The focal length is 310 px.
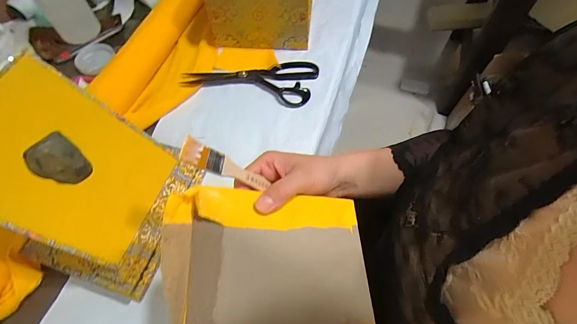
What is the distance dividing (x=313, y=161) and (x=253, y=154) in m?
0.186

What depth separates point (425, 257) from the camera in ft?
0.862

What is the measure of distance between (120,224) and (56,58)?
440mm

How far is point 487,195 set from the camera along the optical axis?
23.5 cm

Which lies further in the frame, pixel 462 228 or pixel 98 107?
pixel 98 107

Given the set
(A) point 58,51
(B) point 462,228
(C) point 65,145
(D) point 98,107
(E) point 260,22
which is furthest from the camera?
(A) point 58,51

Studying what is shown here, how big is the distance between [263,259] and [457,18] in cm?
159.0

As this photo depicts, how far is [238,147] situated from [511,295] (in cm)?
40.3

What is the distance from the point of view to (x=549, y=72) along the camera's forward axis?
23.4 cm

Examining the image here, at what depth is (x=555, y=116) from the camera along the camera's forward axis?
0.217 meters

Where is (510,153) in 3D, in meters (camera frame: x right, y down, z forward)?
(0.167, -0.006, 0.234)

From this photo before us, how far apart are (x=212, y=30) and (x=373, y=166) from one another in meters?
0.408

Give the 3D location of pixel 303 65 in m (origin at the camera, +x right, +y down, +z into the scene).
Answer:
(0.027, -0.179, 0.574)

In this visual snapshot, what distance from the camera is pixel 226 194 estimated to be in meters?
0.289

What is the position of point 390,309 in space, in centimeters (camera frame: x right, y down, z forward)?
(9.6, 13.9, 29.2)

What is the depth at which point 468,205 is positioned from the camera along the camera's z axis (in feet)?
0.817

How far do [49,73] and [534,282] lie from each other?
45.8 cm

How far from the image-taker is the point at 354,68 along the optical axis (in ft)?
2.112

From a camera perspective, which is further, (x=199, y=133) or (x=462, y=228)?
(x=199, y=133)

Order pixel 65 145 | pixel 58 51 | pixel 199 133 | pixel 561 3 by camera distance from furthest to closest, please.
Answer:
pixel 561 3 > pixel 58 51 > pixel 199 133 > pixel 65 145

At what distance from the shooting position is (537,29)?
1.047 meters

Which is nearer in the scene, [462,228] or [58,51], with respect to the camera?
[462,228]

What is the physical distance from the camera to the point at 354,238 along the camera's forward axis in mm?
320
